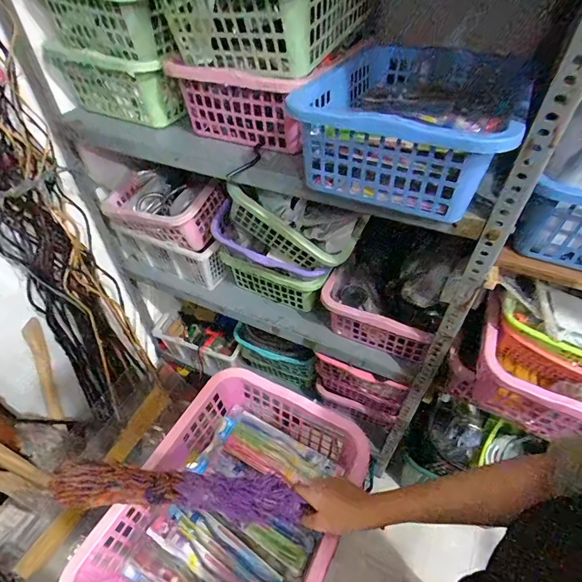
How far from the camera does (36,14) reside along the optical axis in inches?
30.86

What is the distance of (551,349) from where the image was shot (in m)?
0.640

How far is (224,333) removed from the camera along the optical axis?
1.445 meters

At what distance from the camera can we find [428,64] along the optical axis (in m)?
0.670

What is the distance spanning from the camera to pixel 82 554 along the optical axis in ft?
1.756

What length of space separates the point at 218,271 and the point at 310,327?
314 millimetres

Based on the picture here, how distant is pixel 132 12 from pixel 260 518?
871 mm

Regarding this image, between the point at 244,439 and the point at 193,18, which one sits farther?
the point at 244,439

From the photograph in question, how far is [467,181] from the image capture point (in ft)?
1.575

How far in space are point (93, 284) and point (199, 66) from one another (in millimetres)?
629

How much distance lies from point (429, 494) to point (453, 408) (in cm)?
66.1

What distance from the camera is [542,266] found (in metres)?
0.609

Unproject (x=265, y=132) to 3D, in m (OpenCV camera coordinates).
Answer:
(-0.050, -0.304, 0.701)

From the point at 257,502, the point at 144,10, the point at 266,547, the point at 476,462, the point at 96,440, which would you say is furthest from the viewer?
the point at 96,440

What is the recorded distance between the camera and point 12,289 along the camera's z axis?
932mm

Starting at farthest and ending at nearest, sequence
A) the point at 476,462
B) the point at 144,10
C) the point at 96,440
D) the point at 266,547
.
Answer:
the point at 96,440 > the point at 476,462 > the point at 144,10 > the point at 266,547

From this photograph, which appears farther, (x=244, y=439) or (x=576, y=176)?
(x=244, y=439)

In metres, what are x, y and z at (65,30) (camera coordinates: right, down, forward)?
(-0.469, -0.544, 0.761)

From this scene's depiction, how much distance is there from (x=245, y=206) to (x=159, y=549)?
24.94 inches

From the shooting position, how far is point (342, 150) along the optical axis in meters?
0.536

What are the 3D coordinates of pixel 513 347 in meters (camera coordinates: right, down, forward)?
(0.431, 0.110, 0.706)

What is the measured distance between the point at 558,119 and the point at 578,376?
46.9 cm

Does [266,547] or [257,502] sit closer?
[257,502]
